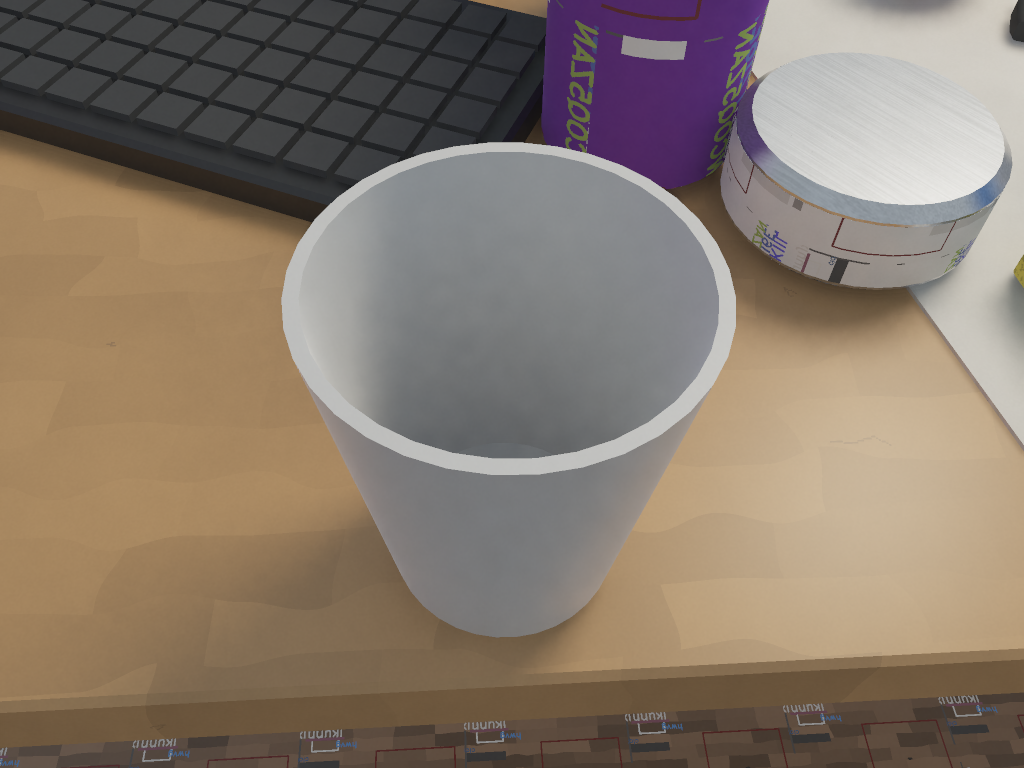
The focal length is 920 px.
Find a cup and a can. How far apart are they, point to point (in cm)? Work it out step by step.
Cup: at (507, 362), depth ≈ 23.0 cm
Can: at (863, 170), depth ≈ 27.4 cm
Difference in the image plane ≈ 12.0 cm
Depth difference = 27.4 − 23.0 = 4.4 cm
Straight-line distance = √(difference in the image plane² + depth difference²) = √(12.0² + 4.4²) = 12.8 cm
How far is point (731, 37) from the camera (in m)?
0.27
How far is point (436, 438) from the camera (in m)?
0.24
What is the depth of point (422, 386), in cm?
22.5
